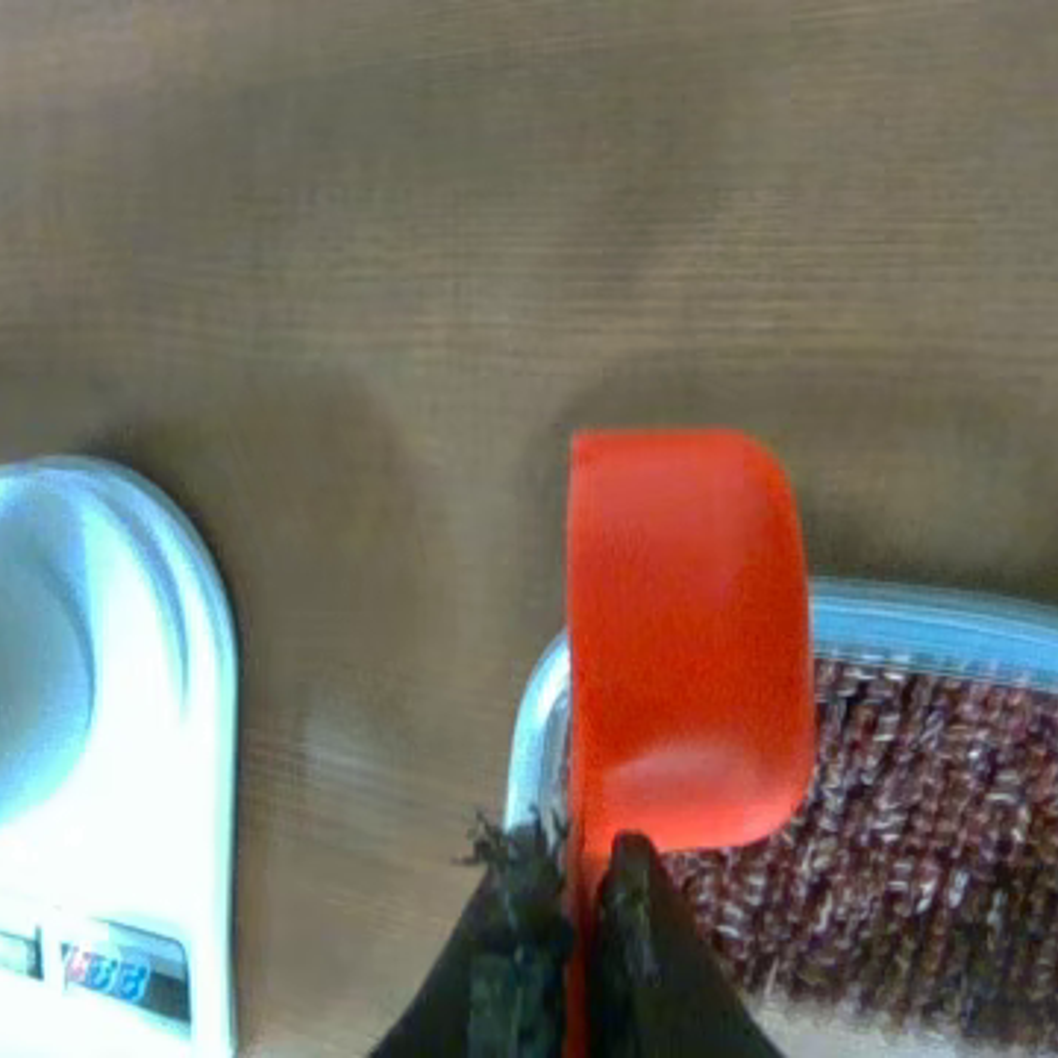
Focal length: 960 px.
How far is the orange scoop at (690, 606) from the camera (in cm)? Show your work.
Real span ≈ 5.1 cm
Endpoints: (690, 430), (690, 847)
Span in the image = 847 − 430 = 417 px
Depth = focal length × real span ÷ span in the image = 960 × 5.1 ÷ 417 = 11.7 cm
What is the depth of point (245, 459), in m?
0.351
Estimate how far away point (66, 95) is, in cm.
38.5
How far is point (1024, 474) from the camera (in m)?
0.257
